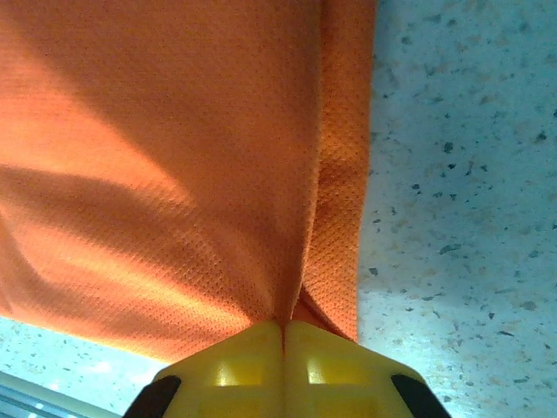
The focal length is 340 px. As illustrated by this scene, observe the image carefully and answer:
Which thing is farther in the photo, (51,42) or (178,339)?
(178,339)

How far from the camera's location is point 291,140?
0.272 feet

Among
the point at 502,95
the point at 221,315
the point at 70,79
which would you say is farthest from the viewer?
the point at 221,315

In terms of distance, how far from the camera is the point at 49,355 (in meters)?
0.19

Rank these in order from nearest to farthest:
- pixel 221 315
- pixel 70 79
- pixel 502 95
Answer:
pixel 502 95, pixel 70 79, pixel 221 315

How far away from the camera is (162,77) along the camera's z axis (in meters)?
0.09

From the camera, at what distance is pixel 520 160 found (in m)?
0.07

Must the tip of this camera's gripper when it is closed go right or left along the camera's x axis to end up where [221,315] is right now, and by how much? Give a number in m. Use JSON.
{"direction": "left", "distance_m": 0.021}

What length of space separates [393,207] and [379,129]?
0.069 ft

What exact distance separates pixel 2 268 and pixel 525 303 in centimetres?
18.2

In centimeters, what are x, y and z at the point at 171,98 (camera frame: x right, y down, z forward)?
(-2.8, -2.9, 8.7)

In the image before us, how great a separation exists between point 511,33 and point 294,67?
4.2 cm

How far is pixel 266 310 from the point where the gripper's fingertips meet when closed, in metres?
0.01

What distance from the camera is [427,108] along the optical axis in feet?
0.24

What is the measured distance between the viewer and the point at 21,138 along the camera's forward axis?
10.3 cm

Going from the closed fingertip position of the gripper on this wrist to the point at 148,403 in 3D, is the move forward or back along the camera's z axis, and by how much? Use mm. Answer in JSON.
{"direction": "back", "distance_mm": 37}

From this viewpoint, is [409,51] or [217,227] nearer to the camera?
[409,51]

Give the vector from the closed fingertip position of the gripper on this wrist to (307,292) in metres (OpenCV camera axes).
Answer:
(0.007, -0.011, 0.010)

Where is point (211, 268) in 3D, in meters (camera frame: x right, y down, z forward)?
(-0.021, 0.018, 0.106)

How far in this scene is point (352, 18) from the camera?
0.07m

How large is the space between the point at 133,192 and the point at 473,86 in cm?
9.2

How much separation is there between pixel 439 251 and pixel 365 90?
4.7cm

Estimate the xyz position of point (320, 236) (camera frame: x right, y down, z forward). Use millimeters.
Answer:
(11, 7, 95)

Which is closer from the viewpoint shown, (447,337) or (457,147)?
(457,147)

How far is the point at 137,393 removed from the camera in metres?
0.18

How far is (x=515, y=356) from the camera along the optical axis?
0.327 feet

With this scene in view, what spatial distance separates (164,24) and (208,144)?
30 millimetres
